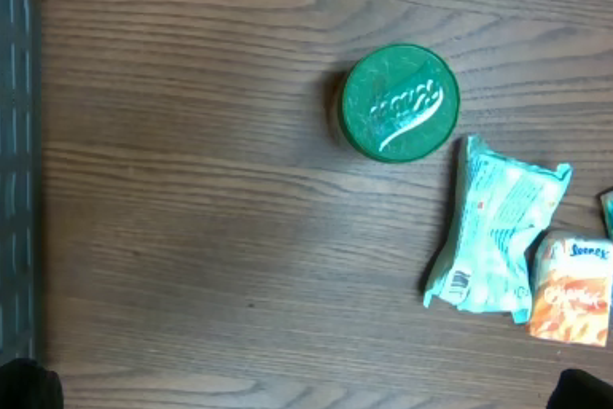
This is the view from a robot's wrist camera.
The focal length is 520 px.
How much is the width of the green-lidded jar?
For the green-lidded jar, the width is 6.6 cm.

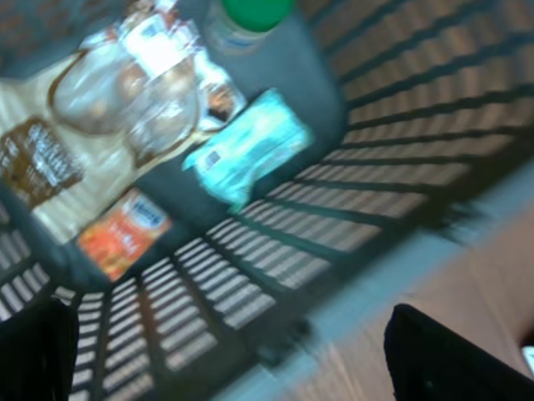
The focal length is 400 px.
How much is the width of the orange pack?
For the orange pack, the width is 5.1 cm.

